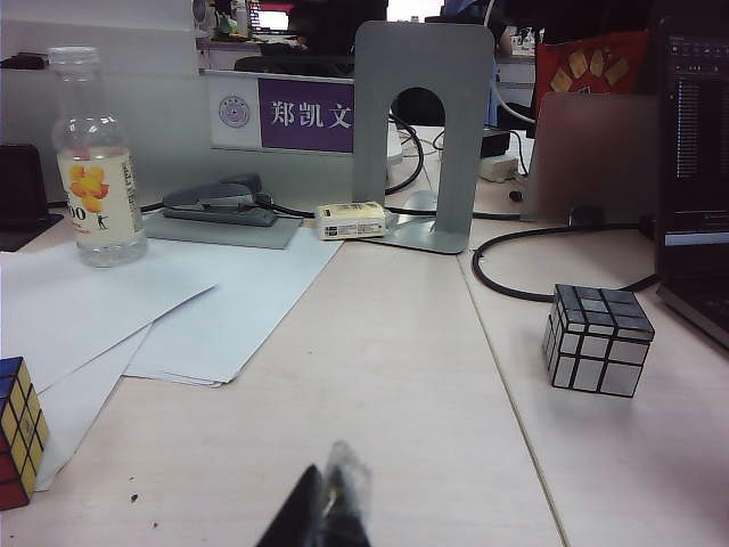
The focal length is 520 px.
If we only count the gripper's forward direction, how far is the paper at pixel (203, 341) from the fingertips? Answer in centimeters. 26 cm.
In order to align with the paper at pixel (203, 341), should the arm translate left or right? Left.
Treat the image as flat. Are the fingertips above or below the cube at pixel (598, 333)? Below.
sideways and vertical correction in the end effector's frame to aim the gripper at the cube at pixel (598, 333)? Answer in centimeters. 16 cm to the right, 14 cm down.
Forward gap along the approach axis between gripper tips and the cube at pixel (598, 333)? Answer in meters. 0.22 m.
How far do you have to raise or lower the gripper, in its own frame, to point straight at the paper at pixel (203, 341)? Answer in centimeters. 18 cm down.
